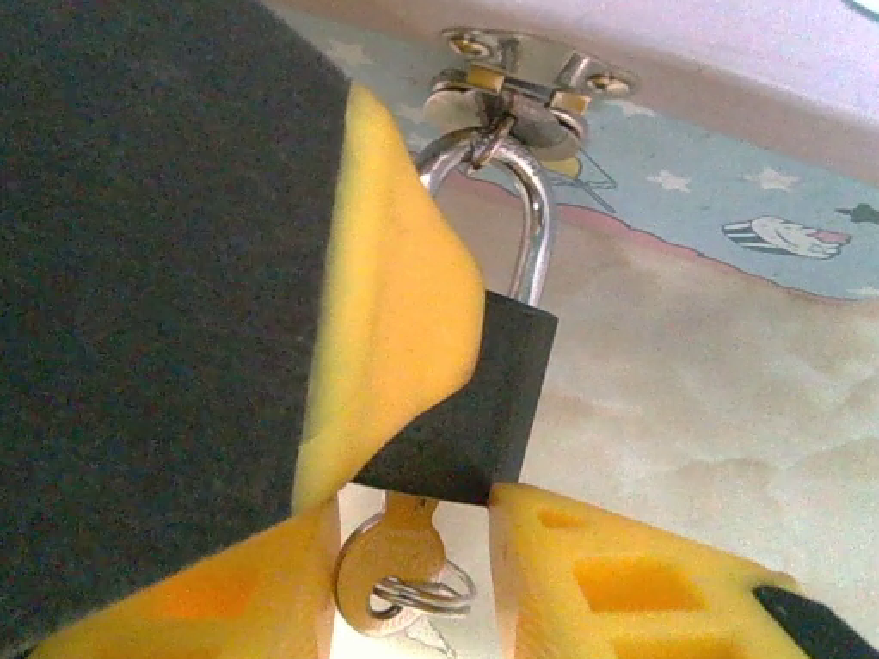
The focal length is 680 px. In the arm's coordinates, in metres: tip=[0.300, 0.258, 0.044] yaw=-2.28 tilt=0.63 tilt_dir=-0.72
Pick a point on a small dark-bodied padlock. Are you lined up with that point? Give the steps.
Small dark-bodied padlock: pixel (465, 448)
Going straight down, the gripper lands at: (417, 517)
Error right in the image ≈ 0.007 m
Error up in the image ≈ 0.010 m
Image right, in the arm's axes = (cos(yaw), sin(yaw)) = (cos(-2.28), sin(-2.28)) = (-0.651, -0.759)
Image up, in the arm's axes = (-sin(yaw), cos(yaw)) = (0.759, -0.651)
Move = error right * image right + error up * image up = 0.007 * (-0.651, -0.759) + 0.010 * (0.759, -0.651) = (0.003, -0.012) m
Target = tip + move = (0.300, 0.258) + (0.003, -0.012) = (0.303, 0.246) m
Length of the move = sqrt(0.003^2 + (-0.012)^2) = 0.012 m
Lined up (within 0.02 m)? 0.012 < 0.02, so yes
